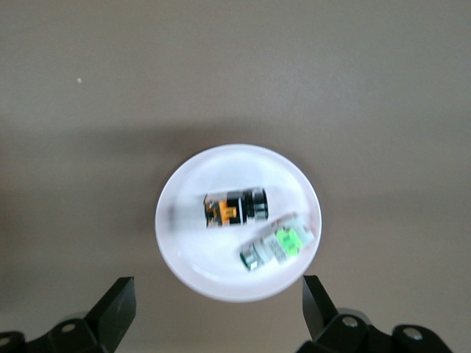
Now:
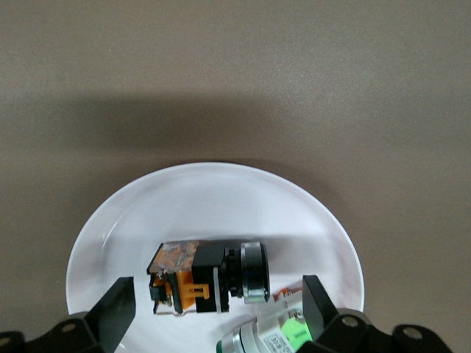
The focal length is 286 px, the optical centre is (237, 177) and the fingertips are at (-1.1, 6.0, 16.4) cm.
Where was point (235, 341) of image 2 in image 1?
[251, 250]
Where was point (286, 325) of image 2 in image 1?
[278, 233]
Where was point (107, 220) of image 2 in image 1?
[176, 182]
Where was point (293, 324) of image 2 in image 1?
[282, 232]
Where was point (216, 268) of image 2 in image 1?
[240, 198]
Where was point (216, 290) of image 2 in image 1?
[240, 211]
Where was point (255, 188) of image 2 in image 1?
[258, 159]
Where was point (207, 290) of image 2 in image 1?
[235, 211]
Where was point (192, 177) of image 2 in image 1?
[223, 154]
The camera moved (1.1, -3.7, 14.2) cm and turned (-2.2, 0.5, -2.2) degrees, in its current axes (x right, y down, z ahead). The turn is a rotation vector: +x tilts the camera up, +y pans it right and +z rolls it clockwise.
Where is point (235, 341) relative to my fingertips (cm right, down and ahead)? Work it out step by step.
Same point in image 1: (251, 250)
Lens distortion: small
Corrected for the turn = (251, 250) rotated by (2.2, -0.5, 2.2) degrees = (246, 239)
Parallax in y = 239 − 341 = -102 px
Pixels from centre = 239 − 177 = 62 px
Depth = (focal length × move down − pixels from centre × move ahead) ÷ parallax = (286 × (-3.7) − 62 × 14.2) ÷ (-102) = (-1058.2 − 880.4) ÷ (-102) = -1938.6 ÷ (-102) = 19.0 cm
Right of the camera = (x − centre x) × depth ÷ focal length = (235 − 237) × 19.0 ÷ 286 = -0.1 cm
Down from the camera = (y − centre y) × depth ÷ focal length = (341 − 177) × 19.0 ÷ 286 = 10.9 cm
Offset = (right, down, depth) − fingertips = (-0.1, 10.9, 19.0) − (-1.1, 6.0, 16.4) = (1.0, 4.9, 2.6) cm
Is that point where the fingertips would close? no
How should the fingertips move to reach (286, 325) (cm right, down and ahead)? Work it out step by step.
Same point in image 1: (278, 233)
Lens distortion: small
Corrected for the turn = (278, 233) rotated by (2.2, -0.5, 2.2) degrees = (273, 223)
Parallax in y = 223 − 325 = -102 px
Pixels from centre = 223 − 177 = 46 px
Depth = (focal length × move down − pixels from centre × move ahead) ÷ parallax = (286 × (-3.7) − 46 × 14.2) ÷ (-102) = (-1058.2 − 653.2) ÷ (-102) = -1711.4 ÷ (-102) = 16.8 cm
Right of the camera = (x − centre x) × depth ÷ focal length = (286 − 237) × 16.8 ÷ 286 = 2.9 cm
Down from the camera = (y − centre y) × depth ÷ focal length = (325 − 177) × 16.8 ÷ 286 = 8.7 cm
Offset = (right, down, depth) − fingertips = (2.9, 8.7, 16.8) − (-1.1, 6.0, 16.4) = (4.0, 2.7, 0.4) cm
Is that point where the fingertips would close? no
